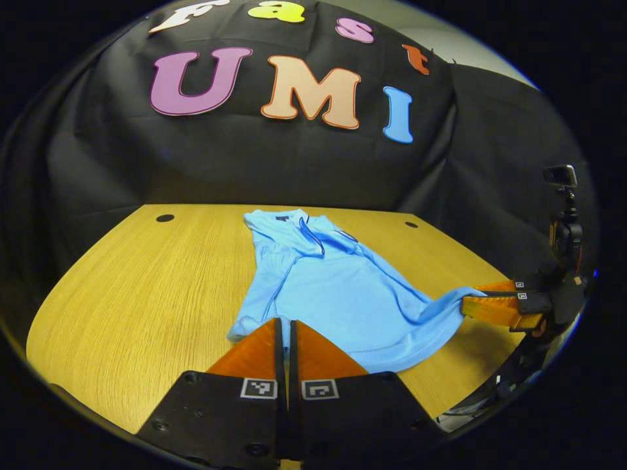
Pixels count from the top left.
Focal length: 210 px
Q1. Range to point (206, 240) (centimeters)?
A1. About 40.8 cm

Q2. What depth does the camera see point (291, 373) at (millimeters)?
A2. About 77 mm

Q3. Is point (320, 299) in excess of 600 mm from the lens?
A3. No

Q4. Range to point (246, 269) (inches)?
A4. About 13.5 in

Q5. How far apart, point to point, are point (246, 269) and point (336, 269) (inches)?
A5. About 6.3 in

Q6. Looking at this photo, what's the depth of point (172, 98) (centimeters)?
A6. About 39.0 cm

